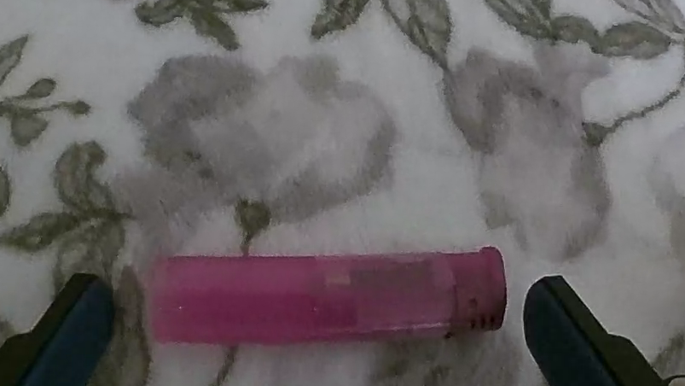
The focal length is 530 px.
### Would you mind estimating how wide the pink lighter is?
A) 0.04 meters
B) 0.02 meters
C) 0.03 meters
B

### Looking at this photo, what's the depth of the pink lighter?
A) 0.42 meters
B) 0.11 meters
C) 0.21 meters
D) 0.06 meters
B

